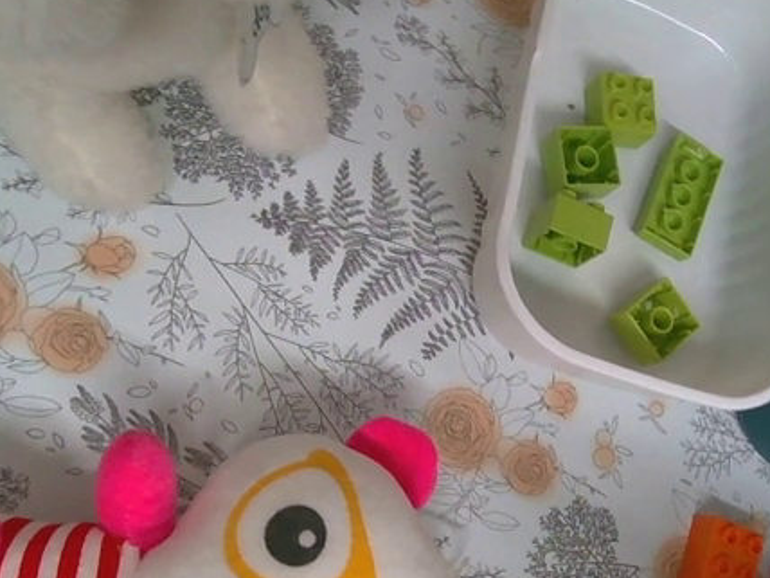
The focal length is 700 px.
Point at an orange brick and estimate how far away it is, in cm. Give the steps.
Location: (722, 557)
Edges: (683, 556), (756, 569)
Size in the image = √((756 − 683)² + (569 − 556)²) = 74 px
True size ≈ 3.6 cm
Depth = focal length × true size ÷ size in the image = 700 × 3.6 ÷ 74 = 34.1 cm
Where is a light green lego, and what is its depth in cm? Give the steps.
Location: (657, 323)
Edges: (626, 346), (684, 303)
Size in the image = √((684 − 626)² + (346 − 303)²) = 72 px
True size ≈ 3.8 cm
Depth = focal length × true size ÷ size in the image = 700 × 3.8 ÷ 72 = 36.9 cm
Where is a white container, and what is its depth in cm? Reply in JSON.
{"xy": [733, 27], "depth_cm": 38.7}
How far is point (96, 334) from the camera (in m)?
0.293
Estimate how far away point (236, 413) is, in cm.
30.8
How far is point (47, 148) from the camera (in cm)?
26.3
